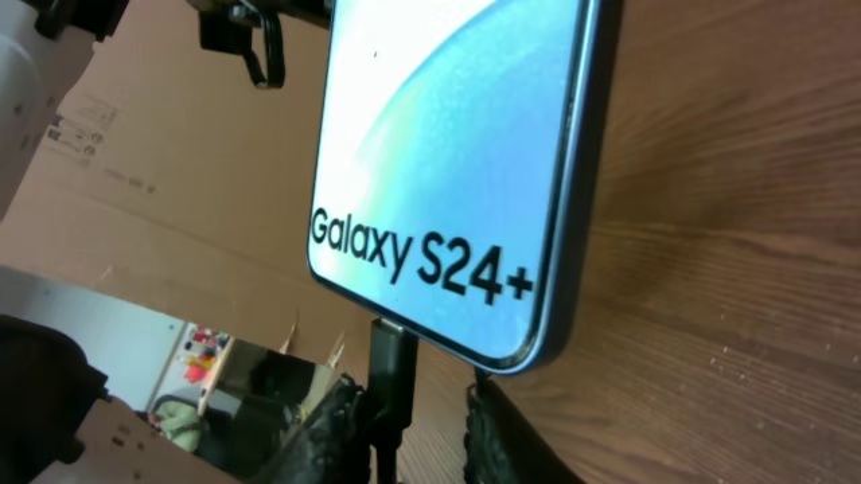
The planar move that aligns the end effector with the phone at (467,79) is 0.7 cm to the right and 6.5 cm up.
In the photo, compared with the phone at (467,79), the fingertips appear lower.
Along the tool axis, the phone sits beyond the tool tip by 0.6 cm.
